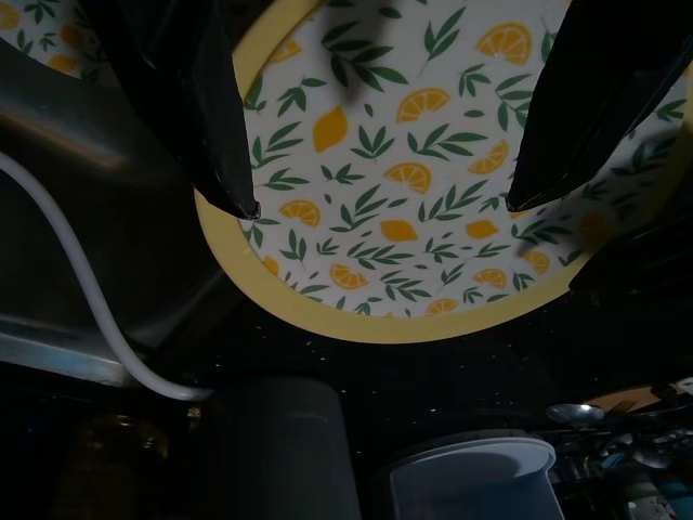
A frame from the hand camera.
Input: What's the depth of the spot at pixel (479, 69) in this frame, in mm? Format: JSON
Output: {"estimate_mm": 159}
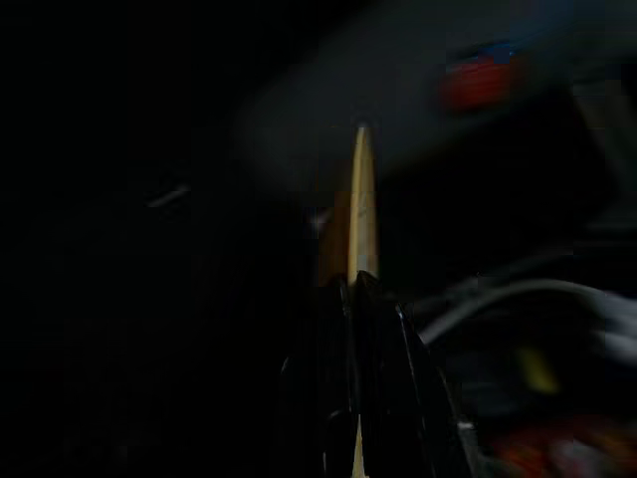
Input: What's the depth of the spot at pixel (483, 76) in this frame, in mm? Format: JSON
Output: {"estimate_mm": 266}
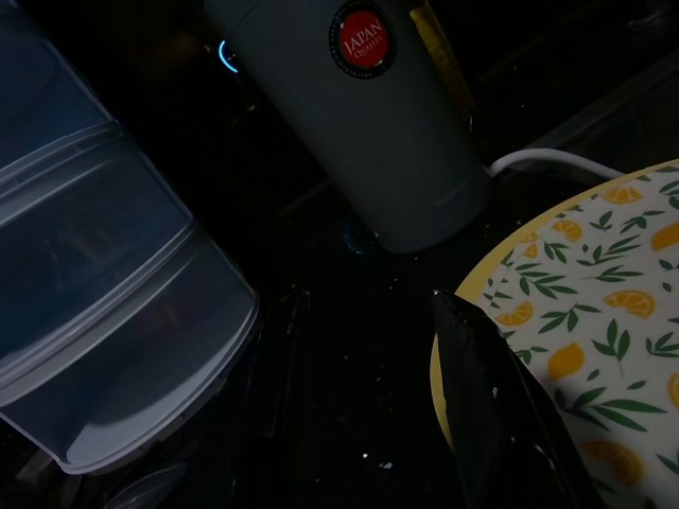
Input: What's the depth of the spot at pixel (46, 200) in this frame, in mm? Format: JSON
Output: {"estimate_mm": 306}
